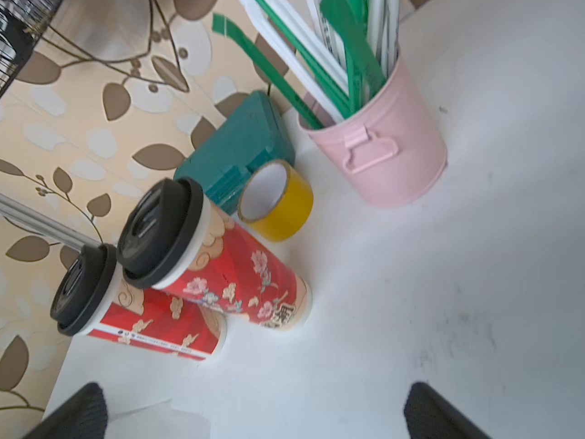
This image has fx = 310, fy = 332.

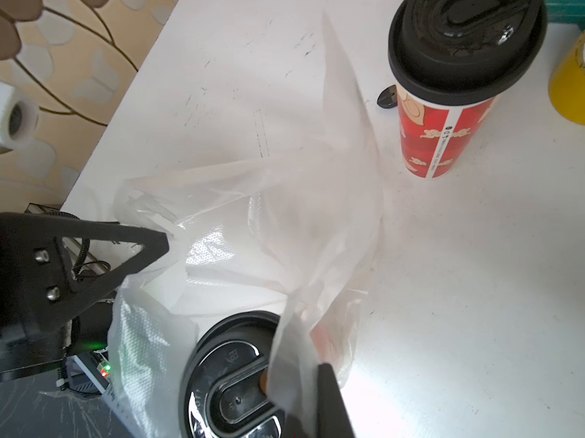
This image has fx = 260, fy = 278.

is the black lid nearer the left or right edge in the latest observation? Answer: right
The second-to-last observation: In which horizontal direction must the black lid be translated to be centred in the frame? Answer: right
